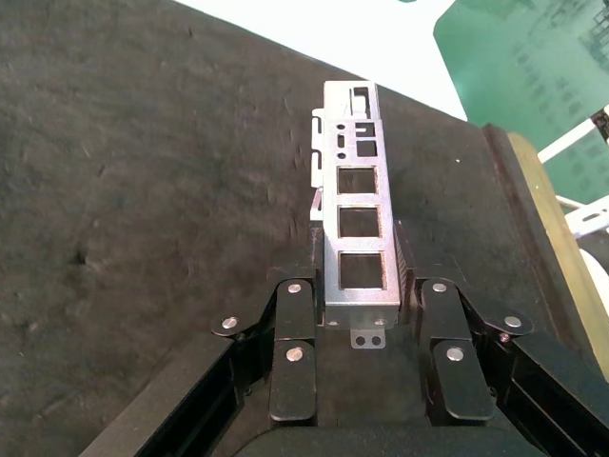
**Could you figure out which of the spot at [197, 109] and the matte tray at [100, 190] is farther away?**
The spot at [197, 109].

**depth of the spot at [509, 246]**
29.8 cm.

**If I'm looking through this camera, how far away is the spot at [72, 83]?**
18.2 cm.

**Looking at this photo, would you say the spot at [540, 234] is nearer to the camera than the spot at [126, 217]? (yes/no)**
No.

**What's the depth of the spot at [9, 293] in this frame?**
13.7 cm.

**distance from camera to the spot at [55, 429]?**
12.7 cm.

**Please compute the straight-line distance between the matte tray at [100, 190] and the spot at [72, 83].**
5.3 cm.

